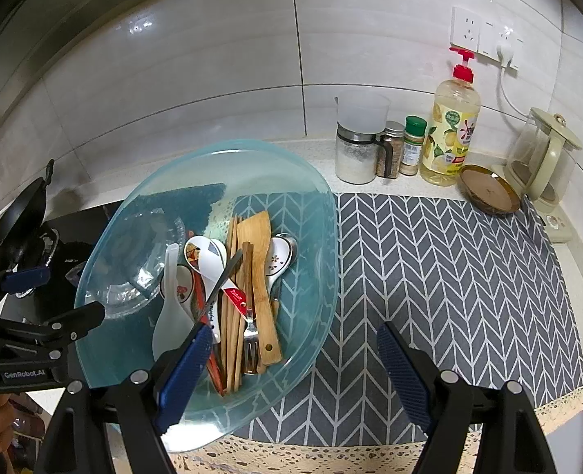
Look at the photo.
In this photo, does the wooden spatula at (x=261, y=283) lie less than 5 inches from the point the shot was taken from? True or false?
false
In this photo, does the white rice paddle at (x=168, y=316) lie less than 7 inches from the point the shot was taken from? True or false?
false
In this photo, does the oil bottle at (x=451, y=124) lie less than 30 inches from the point the shot was taken from? True or false?
true
In this photo, does the fork at (x=251, y=340) lie less than 21 inches from the point the shot was taken from? True or false?
true
In this photo, does the wooden lid at (x=489, y=189) lie less than 25 inches from the point the shot was taken from? True or false?
true
In this photo, does the grey herringbone mat at (x=451, y=287) lie less than 20 inches from the point the shot was taken from? True or false?
true
I'm wondering how far the grey herringbone mat at (x=451, y=287) is from the white rice paddle at (x=168, y=316).
roughly 14.0 inches
